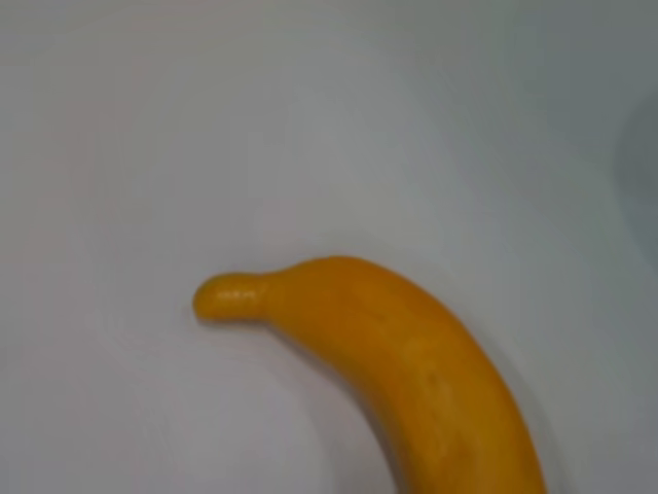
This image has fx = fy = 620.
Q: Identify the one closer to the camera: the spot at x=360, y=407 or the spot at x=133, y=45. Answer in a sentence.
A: The nearer one is the spot at x=360, y=407.
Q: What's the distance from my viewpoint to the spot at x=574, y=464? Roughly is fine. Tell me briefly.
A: Looks like 0.19 m.
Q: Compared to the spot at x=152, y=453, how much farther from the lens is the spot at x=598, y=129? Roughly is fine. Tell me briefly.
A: Around 0.06 m, I think.
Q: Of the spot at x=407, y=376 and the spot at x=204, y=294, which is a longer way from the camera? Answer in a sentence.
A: The farther one is the spot at x=204, y=294.
